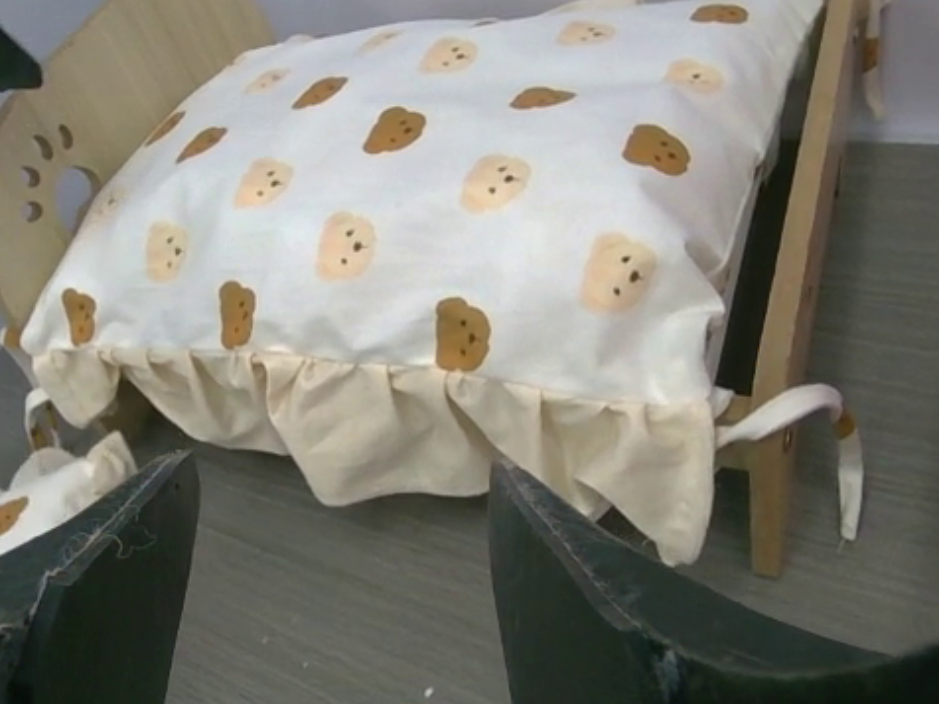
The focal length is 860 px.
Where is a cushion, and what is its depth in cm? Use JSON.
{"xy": [442, 202], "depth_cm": 43.3}
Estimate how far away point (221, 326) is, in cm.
49.9
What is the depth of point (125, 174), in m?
0.595
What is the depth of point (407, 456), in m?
0.483
